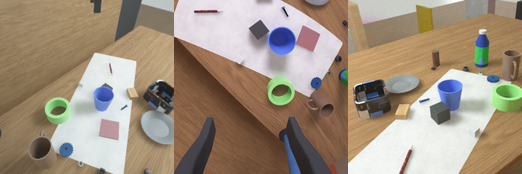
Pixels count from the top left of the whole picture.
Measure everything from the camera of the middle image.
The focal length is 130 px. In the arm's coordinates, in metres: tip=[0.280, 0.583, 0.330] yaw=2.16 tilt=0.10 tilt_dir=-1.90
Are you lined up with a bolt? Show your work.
Bolt: at (284, 10)
Spot straight below the gripper: (254, 50)
Error right in the picture ~ 0.100 m
Error up in the picture ~ 0.148 m
Picture right, in the arm's axes = (cos(yaw), sin(yaw)) = (cos(2.16), sin(2.16)) = (-0.556, 0.831)
Picture up, in the arm's axes = (-sin(yaw), cos(yaw)) = (-0.831, -0.556)
Move = error right * picture right + error up * picture up = 0.100 * (-0.556, 0.831) + 0.148 * (-0.831, -0.556) = (-0.179, 0.001) m
Target = tip + move = (0.280, 0.583) + (-0.179, 0.001) = (0.101, 0.584) m
Distance to move = sqrt((-0.179)**2 + 0.001**2) = 0.179 m
Lined up (within 0.02 m)? 0.179 >= 0.02, so no
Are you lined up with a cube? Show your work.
Cube: at (239, 59)
Spot straight below the gripper: (254, 50)
Error right in the picture ~ -0.051 m
Error up in the picture ~ -0.027 m
Picture right, in the arm's axes = (cos(yaw), sin(yaw)) = (cos(2.16), sin(2.16)) = (-0.556, 0.831)
Picture up, in the arm's axes = (-sin(yaw), cos(yaw)) = (-0.831, -0.556)
Move = error right * picture right + error up * picture up = -0.051 * (-0.556, 0.831) + (-0.027) * (-0.831, -0.556) = (0.051, -0.027) m
Target = tip + move = (0.280, 0.583) + (0.051, -0.027) = (0.331, 0.556) m
Distance to move = sqrt(0.051**2 + (-0.027)**2) = 0.058 m
Lined up (within 0.02 m)? 0.058 >= 0.02, so no
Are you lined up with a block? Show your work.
Block: at (259, 29)
Spot straight below the gripper: (254, 50)
Error right in the picture ~ 0.014 m
Error up in the picture ~ 0.077 m
Picture right, in the arm's axes = (cos(yaw), sin(yaw)) = (cos(2.16), sin(2.16)) = (-0.556, 0.831)
Picture up, in the arm's axes = (-sin(yaw), cos(yaw)) = (-0.831, -0.556)
Move = error right * picture right + error up * picture up = 0.014 * (-0.556, 0.831) + 0.077 * (-0.831, -0.556) = (-0.072, -0.031) m
Target = tip + move = (0.280, 0.583) + (-0.072, -0.031) = (0.208, 0.552) m
Distance to move = sqrt((-0.072)**2 + (-0.031)**2) = 0.078 m
Lined up (within 0.02 m)? 0.078 >= 0.02, so no
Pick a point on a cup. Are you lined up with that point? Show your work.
Cup: at (281, 40)
Spot straight below the gripper: (254, 50)
Error right in the picture ~ 0.095 m
Error up in the picture ~ 0.041 m
Picture right, in the arm's axes = (cos(yaw), sin(yaw)) = (cos(2.16), sin(2.16)) = (-0.556, 0.831)
Picture up, in the arm's axes = (-sin(yaw), cos(yaw)) = (-0.831, -0.556)
Move = error right * picture right + error up * picture up = 0.095 * (-0.556, 0.831) + 0.041 * (-0.831, -0.556) = (-0.087, 0.056) m
Target = tip + move = (0.280, 0.583) + (-0.087, 0.056) = (0.193, 0.639) m
Distance to move = sqrt((-0.087)**2 + 0.056**2) = 0.103 m
Lined up (within 0.02 m)? 0.103 >= 0.02, so no
